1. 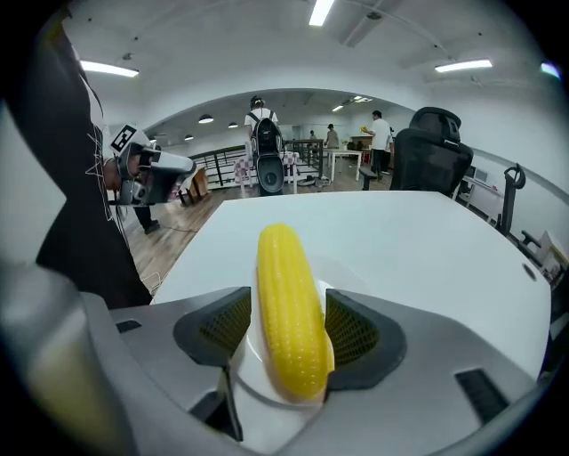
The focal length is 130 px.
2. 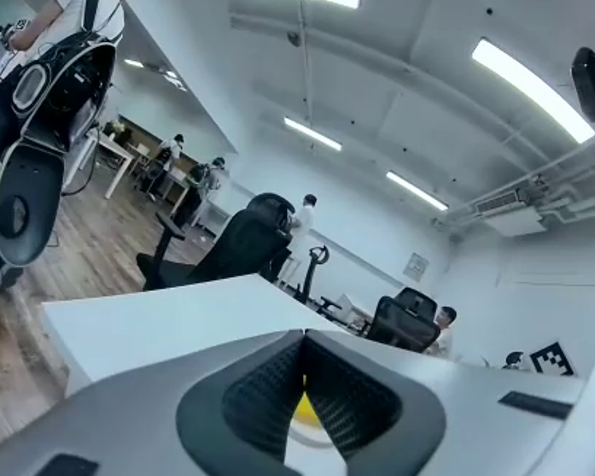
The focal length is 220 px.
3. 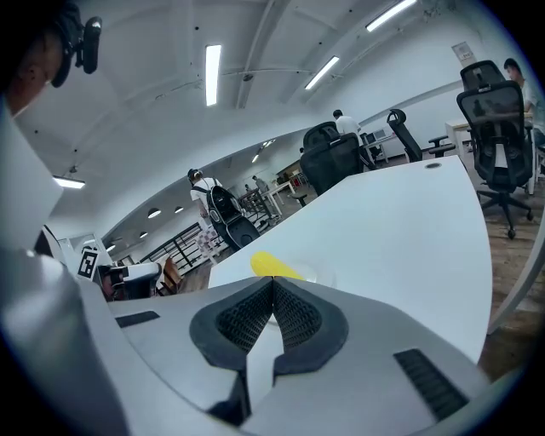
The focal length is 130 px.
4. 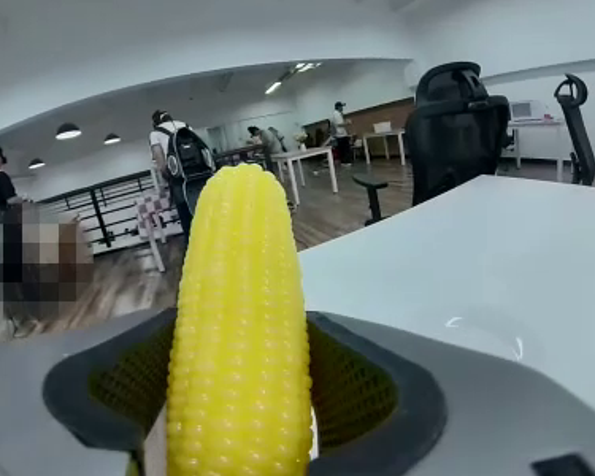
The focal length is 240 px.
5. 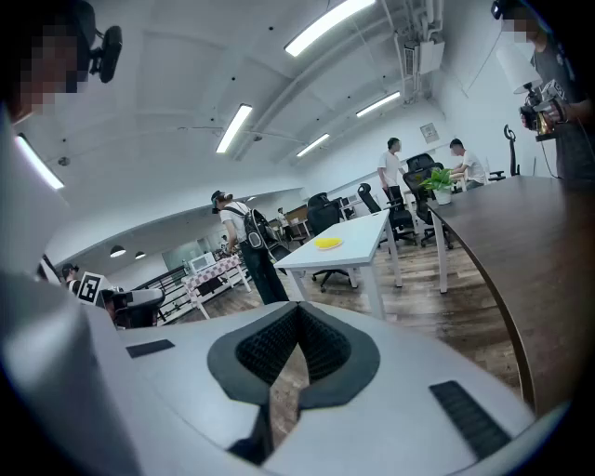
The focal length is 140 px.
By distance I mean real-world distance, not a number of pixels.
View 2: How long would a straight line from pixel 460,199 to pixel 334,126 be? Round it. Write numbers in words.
two hundred seventy-six centimetres
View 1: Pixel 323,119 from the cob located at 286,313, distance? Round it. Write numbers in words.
seven hundred twenty-one centimetres
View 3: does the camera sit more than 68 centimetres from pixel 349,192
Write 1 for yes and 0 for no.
0
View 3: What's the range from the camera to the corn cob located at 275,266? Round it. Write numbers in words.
twenty-two centimetres
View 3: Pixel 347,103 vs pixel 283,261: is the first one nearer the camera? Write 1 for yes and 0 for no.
0
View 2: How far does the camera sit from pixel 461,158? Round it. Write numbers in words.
two hundred eighty-two centimetres
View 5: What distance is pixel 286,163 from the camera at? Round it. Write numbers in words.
five hundred sixty-six centimetres
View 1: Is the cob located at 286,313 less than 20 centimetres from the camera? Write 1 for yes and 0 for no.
1
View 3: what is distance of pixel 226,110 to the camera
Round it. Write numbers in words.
three hundred two centimetres
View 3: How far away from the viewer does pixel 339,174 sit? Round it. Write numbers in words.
eighty-four centimetres
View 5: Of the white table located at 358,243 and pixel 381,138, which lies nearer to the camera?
the white table located at 358,243
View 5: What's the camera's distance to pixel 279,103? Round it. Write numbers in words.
two hundred forty-three centimetres
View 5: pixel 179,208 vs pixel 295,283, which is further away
pixel 179,208
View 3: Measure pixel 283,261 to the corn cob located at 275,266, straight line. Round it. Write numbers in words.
ten centimetres
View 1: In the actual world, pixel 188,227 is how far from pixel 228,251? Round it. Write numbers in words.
two hundred seventeen centimetres
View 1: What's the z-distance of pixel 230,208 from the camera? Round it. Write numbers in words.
thirty-six centimetres
